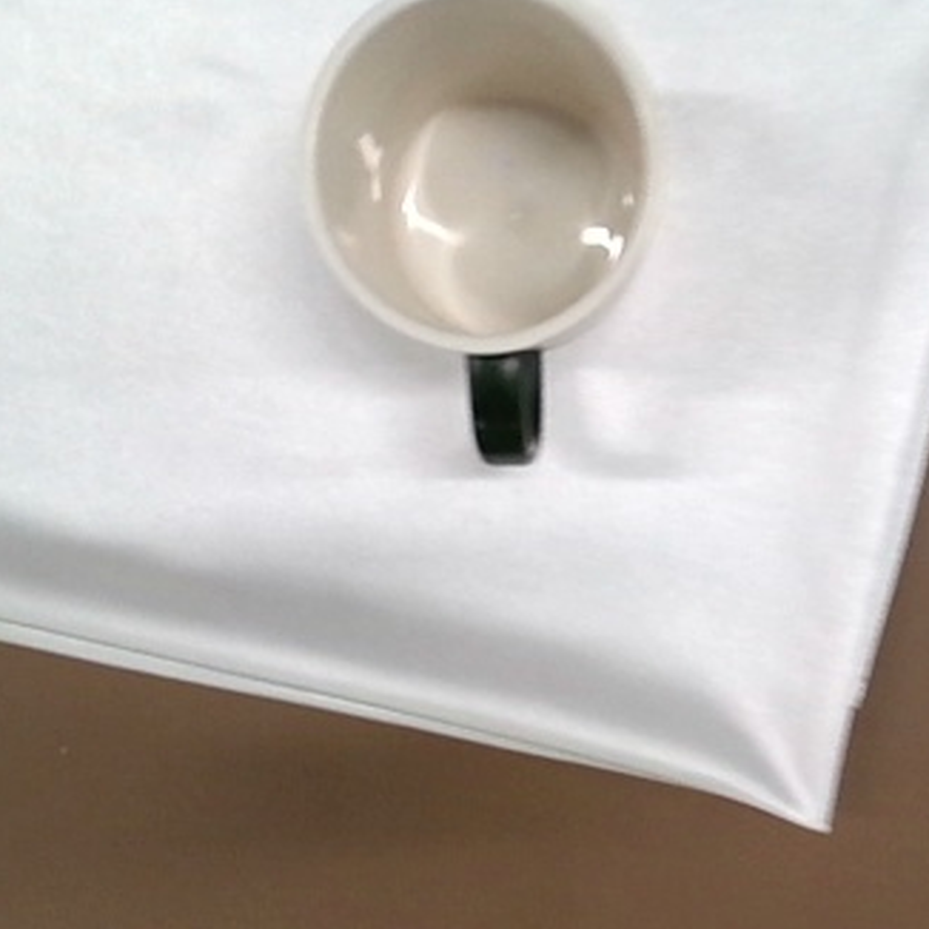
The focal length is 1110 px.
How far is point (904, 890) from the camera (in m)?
0.39
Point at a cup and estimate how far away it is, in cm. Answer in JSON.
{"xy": [477, 138], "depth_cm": 36.1}
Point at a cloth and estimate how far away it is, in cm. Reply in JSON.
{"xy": [41, 383], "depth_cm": 37.5}
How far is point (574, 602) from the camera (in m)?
0.38
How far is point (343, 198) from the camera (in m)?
0.34
